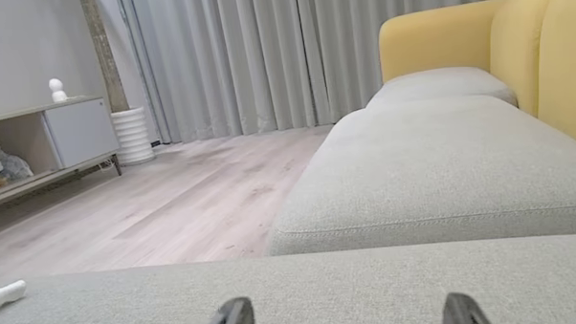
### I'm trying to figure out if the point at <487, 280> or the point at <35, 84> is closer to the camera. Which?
point at <487, 280>

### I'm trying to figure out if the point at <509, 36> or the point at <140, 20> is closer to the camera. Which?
point at <509, 36>

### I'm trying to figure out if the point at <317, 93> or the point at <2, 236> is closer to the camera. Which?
point at <2, 236>

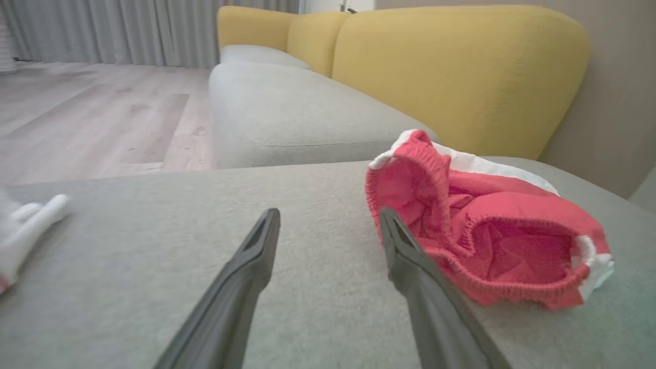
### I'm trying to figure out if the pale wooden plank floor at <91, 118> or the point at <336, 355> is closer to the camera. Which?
point at <336, 355>

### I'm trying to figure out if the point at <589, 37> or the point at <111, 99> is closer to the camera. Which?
point at <589, 37>

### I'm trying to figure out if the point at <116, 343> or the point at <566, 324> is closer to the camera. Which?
point at <116, 343>

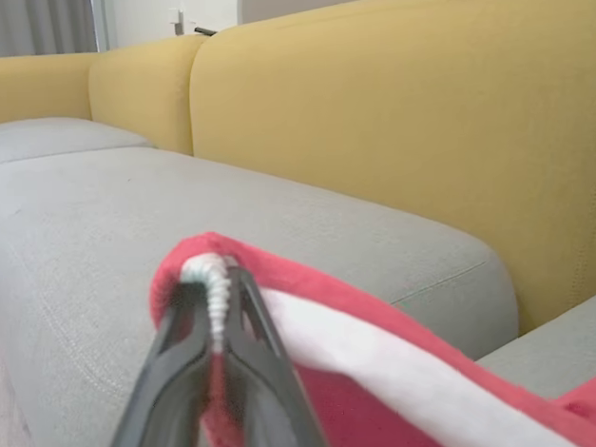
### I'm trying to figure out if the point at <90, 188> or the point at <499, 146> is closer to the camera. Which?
point at <499, 146>

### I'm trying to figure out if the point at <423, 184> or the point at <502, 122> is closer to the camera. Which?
point at <502, 122>

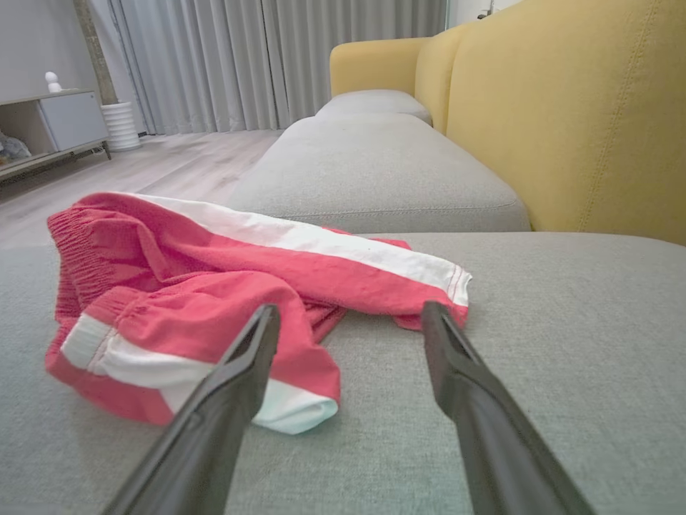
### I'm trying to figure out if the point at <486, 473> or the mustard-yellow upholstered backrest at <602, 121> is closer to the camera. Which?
point at <486, 473>

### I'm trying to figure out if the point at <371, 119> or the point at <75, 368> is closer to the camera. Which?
point at <75, 368>

